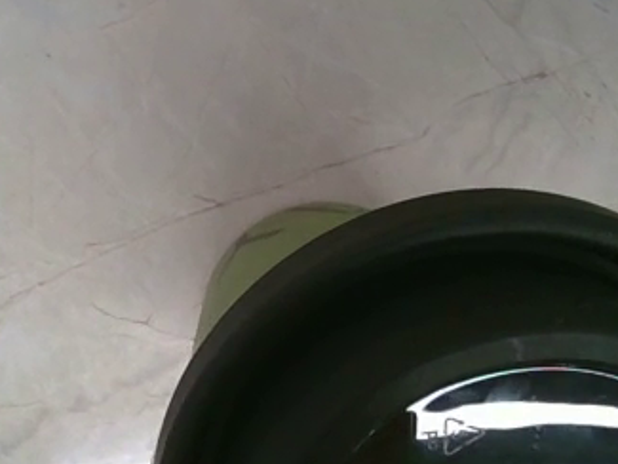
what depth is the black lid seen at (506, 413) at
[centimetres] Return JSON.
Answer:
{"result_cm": 8.4}
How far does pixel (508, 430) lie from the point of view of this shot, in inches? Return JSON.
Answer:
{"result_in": 3.3}
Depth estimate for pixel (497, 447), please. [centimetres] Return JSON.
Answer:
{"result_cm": 8.5}
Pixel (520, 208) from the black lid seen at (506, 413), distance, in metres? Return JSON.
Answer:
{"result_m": 0.024}
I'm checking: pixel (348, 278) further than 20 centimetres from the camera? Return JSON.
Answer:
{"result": false}
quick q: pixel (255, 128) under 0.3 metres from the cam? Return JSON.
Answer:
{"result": true}
